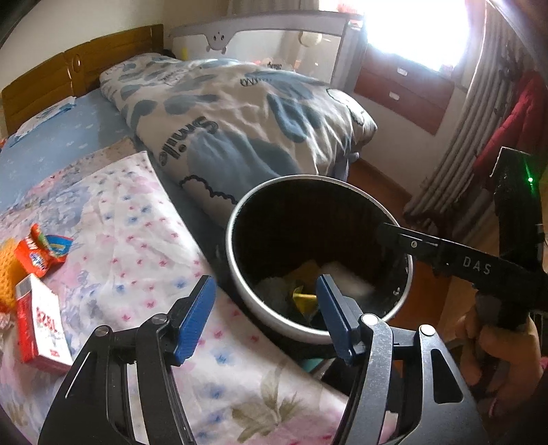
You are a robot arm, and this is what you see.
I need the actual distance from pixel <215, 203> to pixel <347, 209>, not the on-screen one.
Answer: around 8 inches
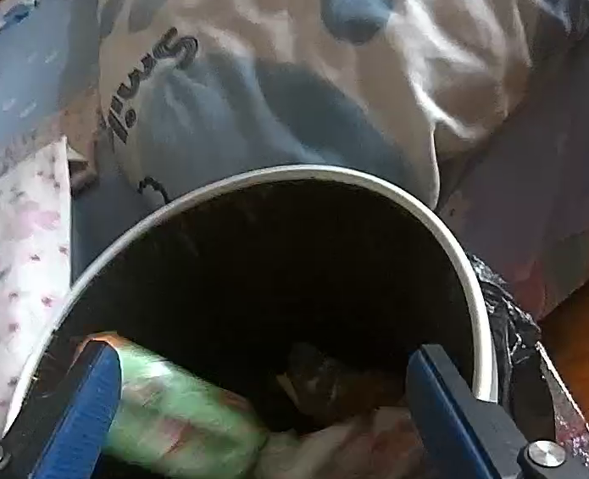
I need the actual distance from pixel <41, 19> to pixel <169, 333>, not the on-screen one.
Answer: around 58 inches
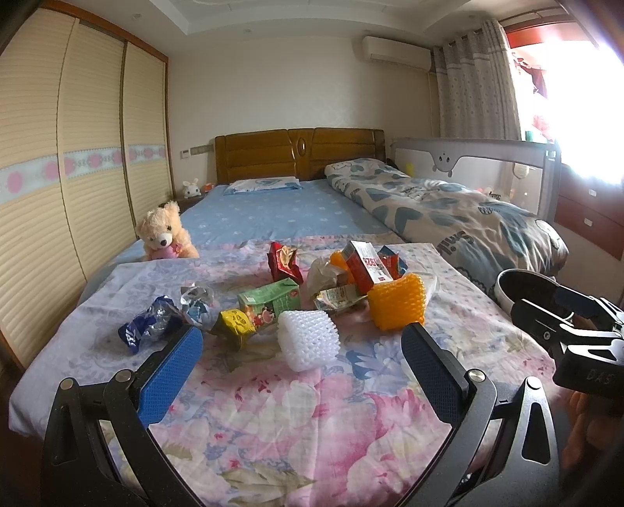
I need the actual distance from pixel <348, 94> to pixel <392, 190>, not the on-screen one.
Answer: around 61 inches
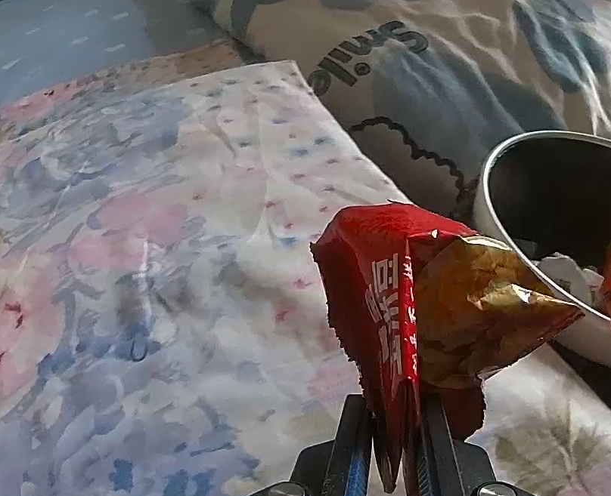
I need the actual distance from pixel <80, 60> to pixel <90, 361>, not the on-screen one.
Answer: around 27 inches
